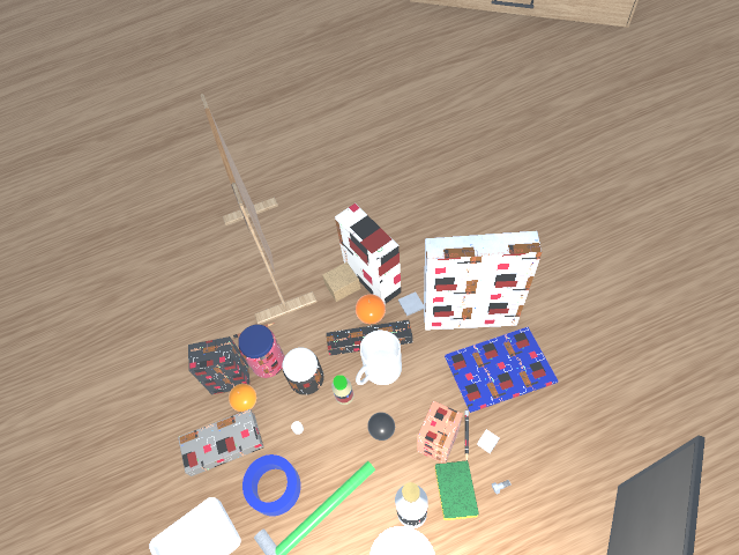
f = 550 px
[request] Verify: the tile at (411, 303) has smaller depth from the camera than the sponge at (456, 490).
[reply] no
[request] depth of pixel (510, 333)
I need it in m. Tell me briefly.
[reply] Close to 1.32 m.
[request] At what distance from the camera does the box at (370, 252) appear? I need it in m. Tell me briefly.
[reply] 1.22 m from the camera.
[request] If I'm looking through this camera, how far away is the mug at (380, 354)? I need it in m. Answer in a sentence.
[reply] I'd estimate 1.32 m.
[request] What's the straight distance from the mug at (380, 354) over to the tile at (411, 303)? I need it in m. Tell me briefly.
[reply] 0.15 m or so.
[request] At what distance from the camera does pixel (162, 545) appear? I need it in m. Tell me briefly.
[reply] Maybe 1.13 m.
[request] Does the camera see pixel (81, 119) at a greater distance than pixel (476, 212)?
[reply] yes
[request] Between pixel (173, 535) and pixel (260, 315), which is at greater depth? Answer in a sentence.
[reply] It would be pixel (260, 315).
